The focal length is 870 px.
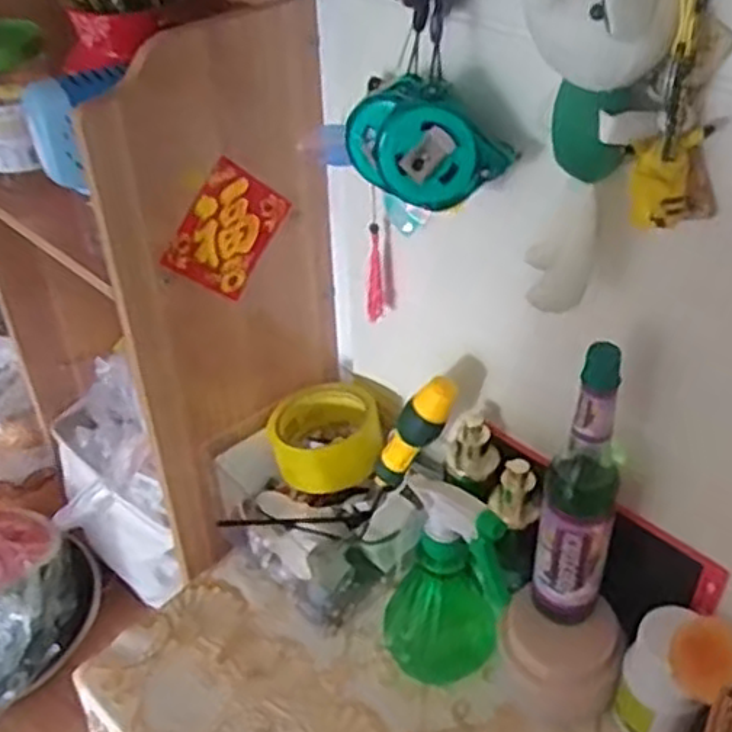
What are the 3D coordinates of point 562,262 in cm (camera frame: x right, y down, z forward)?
(11.5, -6.1, 50.2)

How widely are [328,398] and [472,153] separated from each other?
35.4 cm

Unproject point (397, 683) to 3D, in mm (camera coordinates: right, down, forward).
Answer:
(25, 252, 707)

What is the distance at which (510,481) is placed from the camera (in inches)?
26.24

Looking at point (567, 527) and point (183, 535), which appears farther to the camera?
point (183, 535)

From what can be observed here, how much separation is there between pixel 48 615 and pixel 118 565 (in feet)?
0.276

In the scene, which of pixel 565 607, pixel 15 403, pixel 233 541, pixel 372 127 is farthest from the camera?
pixel 15 403

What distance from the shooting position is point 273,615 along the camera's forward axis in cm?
76.7

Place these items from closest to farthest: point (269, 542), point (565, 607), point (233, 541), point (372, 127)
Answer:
1. point (372, 127)
2. point (565, 607)
3. point (269, 542)
4. point (233, 541)

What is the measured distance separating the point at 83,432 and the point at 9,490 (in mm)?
170

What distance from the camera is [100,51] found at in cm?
68.0

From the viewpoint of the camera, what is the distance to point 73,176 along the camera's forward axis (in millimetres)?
637

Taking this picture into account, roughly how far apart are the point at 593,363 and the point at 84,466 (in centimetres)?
65.3

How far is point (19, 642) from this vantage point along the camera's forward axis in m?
0.863

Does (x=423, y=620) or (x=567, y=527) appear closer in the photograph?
(x=567, y=527)

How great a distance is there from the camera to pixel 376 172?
0.551 metres

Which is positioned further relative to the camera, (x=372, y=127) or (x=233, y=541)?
(x=233, y=541)

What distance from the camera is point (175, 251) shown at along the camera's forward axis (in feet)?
2.179

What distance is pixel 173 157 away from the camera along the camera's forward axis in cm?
62.4

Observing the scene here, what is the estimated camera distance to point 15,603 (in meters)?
0.847

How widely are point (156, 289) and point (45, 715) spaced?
468 millimetres

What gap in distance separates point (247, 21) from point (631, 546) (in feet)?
1.528

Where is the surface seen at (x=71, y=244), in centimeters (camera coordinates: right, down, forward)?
(-24.6, -10.2, 72.9)
